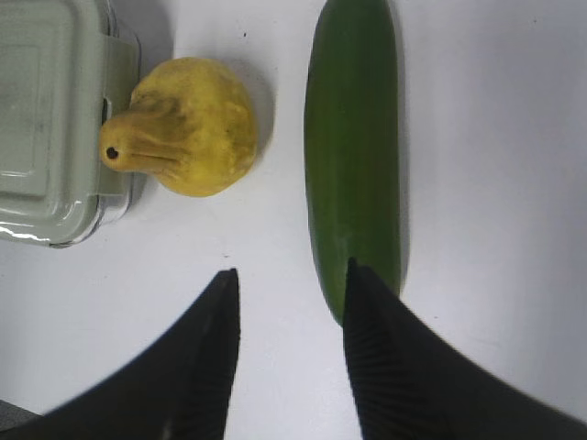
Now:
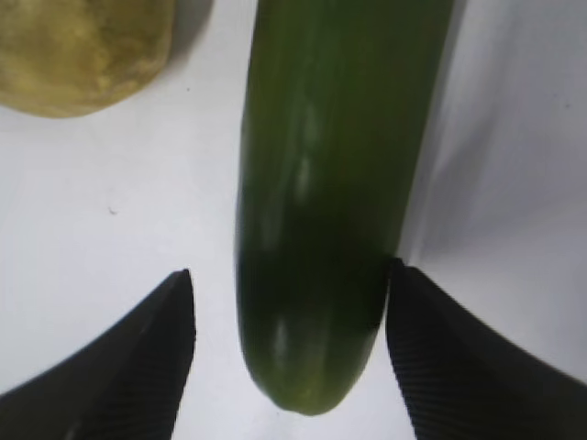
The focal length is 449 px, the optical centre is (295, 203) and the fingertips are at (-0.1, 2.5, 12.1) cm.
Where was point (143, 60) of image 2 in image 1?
[248, 157]
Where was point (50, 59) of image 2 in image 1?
[211, 161]
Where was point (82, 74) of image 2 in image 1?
[224, 168]
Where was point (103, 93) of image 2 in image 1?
[230, 177]
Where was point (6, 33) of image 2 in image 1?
[194, 151]
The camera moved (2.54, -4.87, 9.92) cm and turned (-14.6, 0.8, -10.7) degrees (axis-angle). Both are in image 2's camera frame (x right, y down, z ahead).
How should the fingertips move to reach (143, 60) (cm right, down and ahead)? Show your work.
In image 1: (248, 157)
Lens distortion: small
With the camera's turn undone = (248, 157) rotated by (14.6, -0.8, 10.7) degrees = (260, 27)
Shift in x = 260 - 143 = 117 px
Pixels from centre = 260 - 295 = -35 px
Depth = (focal length * move right - pixels from centre * move ahead) / shift = (449 * 2.54 - (-35) * 9.92) / 117 = (1140.46 - (-347.2)) / 117 = 1487.66 / 117 = 12.7 cm
Right of the camera = (x - centre x) * depth / focal length = (143 - 295) * 12.7 / 449 = -4.3 cm
Down from the camera = (y - centre y) * depth / focal length = (60 - 203) * 12.7 / 449 = -4.0 cm
Offset = (right, down, depth) - fingertips = (-4.3, -4.0, 12.7) - (-0.1, 2.5, 12.1) = (-4.2, -6.5, 0.6) cm
Is that point where the fingertips would close? no
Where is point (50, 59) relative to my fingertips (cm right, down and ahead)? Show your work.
In image 1: (211, 161)
Lens distortion: small
With the camera's turn undone = (211, 161) rotated by (14.6, -0.8, 10.7) degrees = (220, 23)
Shift in x = 220 - 50 = 170 px
Pixels from centre = 220 - 295 = -75 px
Depth = (focal length * move right - pixels from centre * move ahead) / shift = (449 * 2.54 - (-75) * 9.92) / 170 = (1140.46 - (-744)) / 170 = 1884.46 / 170 = 11.1 cm
Right of the camera = (x - centre x) * depth / focal length = (50 - 295) * 11.1 / 449 = -6.1 cm
Down from the camera = (y - centre y) * depth / focal length = (59 - 203) * 11.1 / 449 = -3.6 cm
Offset = (right, down, depth) - fingertips = (-6.1, -3.6, 11.1) - (-0.1, 2.5, 12.1) = (-6.0, -6.1, -1.0) cm
Is that point where the fingertips would close? no
